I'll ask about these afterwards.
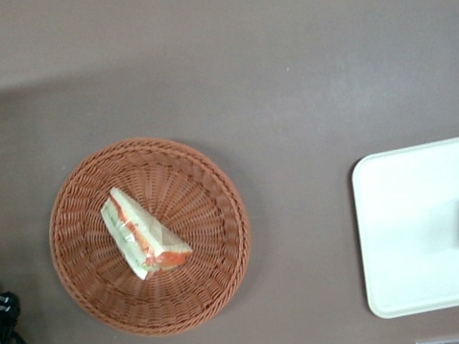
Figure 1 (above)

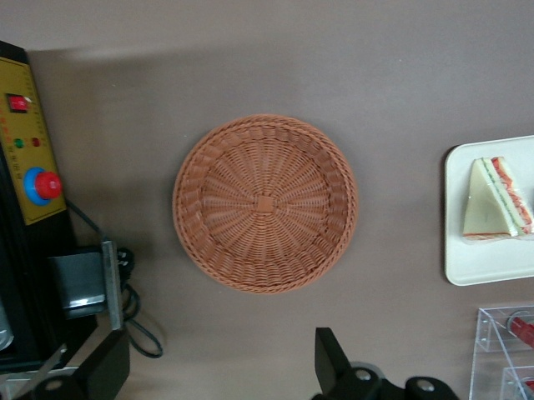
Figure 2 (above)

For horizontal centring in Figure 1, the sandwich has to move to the right.
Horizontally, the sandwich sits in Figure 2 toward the right.
